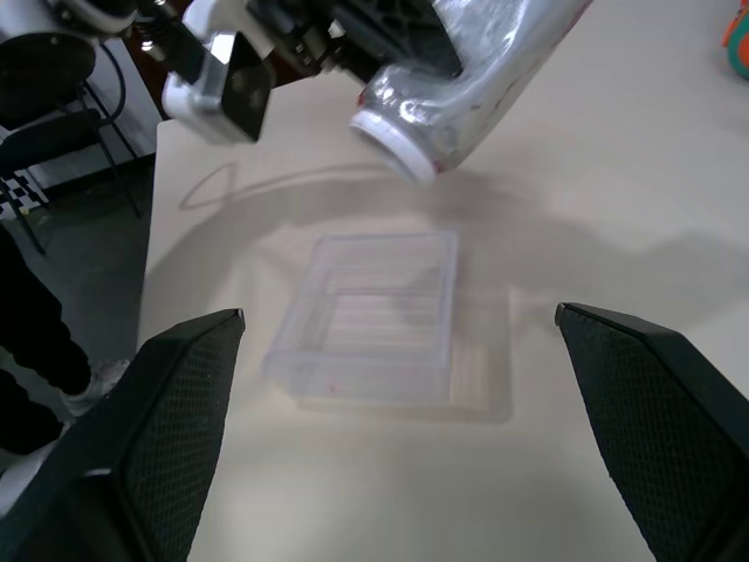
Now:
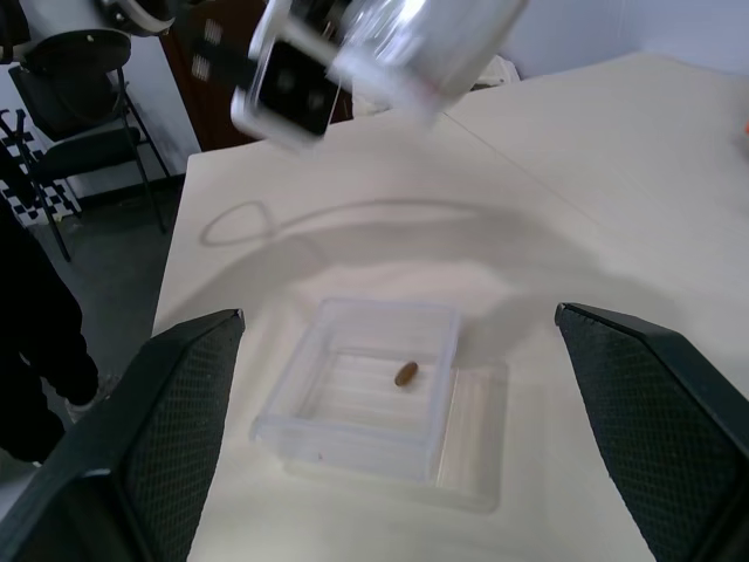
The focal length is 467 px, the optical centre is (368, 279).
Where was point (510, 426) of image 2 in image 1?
[516, 342]
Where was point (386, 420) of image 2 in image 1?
[394, 350]
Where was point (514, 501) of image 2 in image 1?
[527, 408]
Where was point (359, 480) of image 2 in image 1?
[374, 407]
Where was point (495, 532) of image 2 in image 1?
[512, 437]
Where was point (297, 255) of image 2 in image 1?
[284, 207]
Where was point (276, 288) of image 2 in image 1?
[267, 240]
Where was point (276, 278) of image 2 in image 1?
[265, 230]
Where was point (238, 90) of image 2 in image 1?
moved
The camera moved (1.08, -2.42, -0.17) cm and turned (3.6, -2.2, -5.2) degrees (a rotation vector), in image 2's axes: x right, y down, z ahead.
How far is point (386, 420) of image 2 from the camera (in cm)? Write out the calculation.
Same point in image 1: (394, 350)
Lens distortion: small
Without the rotation = (394, 350) rotated by (-3.6, 2.2, 5.2) degrees = (404, 383)
Disparity in y = 383 - 420 = -37 px
Pixels from centre = 383 - 279 = 104 px
Depth = (focal length · move down - pixels from centre · move ahead) / disparity = (467 · (-2.42) - 104 · (-0.17)) / (-37) = (-1130.14 - (-17.68)) / (-37) = -1112.46 / (-37) = 30.1 cm
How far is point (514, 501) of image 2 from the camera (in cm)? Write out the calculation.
Same point in image 1: (527, 408)
Lens distortion: small
Without the rotation = (527, 408) rotated by (-3.6, 2.2, 5.2) degrees = (537, 457)
Disparity in y = 457 - 501 = -44 px
Pixels from centre = 457 - 279 = 178 px
Depth = (focal length · move down - pixels from centre · move ahead) / disparity = (467 · (-2.42) - 178 · (-0.17)) / (-44) = (-1130.14 - (-30.26)) / (-44) = -1099.88 / (-44) = 25.0 cm
